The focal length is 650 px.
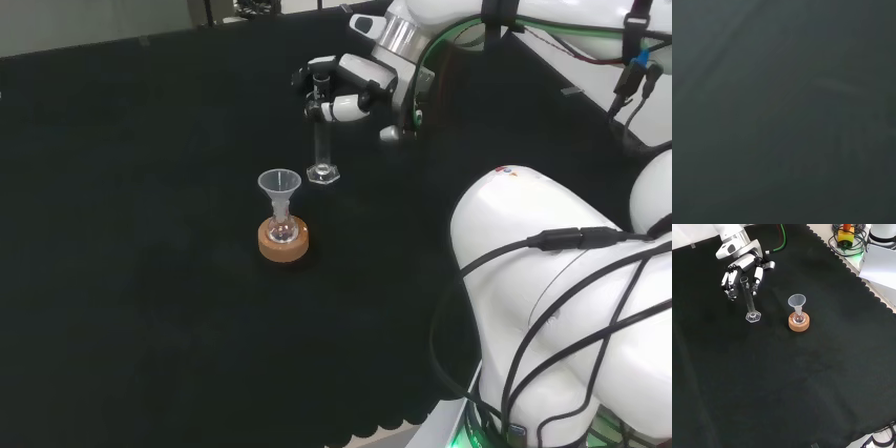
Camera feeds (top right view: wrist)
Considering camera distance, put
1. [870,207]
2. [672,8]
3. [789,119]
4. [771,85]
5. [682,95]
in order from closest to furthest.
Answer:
[870,207] → [789,119] → [771,85] → [682,95] → [672,8]

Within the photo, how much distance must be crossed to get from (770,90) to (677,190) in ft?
0.254

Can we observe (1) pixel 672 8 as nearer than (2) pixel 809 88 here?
No

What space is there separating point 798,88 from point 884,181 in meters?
0.115

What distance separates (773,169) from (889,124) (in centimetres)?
6.5

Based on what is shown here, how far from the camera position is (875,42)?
34.8 centimetres

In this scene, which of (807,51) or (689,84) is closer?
(807,51)

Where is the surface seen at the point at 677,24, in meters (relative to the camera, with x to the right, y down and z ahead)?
(-0.096, -0.080, 0.592)

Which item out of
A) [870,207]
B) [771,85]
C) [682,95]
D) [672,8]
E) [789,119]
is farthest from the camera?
[672,8]

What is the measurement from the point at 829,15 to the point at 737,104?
0.271 ft

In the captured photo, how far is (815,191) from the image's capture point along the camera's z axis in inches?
11.18

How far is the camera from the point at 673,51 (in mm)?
541

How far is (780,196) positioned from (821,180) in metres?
0.022

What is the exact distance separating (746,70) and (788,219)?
0.535 ft

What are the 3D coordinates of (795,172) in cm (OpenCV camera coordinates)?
(0.5, 2.8, 30.4)

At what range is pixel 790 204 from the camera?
290mm

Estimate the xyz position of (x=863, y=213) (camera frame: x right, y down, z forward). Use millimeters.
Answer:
(31, 40, 255)

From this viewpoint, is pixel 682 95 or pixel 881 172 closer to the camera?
pixel 881 172

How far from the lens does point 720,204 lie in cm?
32.4

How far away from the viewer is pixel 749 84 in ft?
1.334

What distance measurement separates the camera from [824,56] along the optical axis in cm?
37.2

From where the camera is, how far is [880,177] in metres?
0.265

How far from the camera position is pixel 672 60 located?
0.527 m
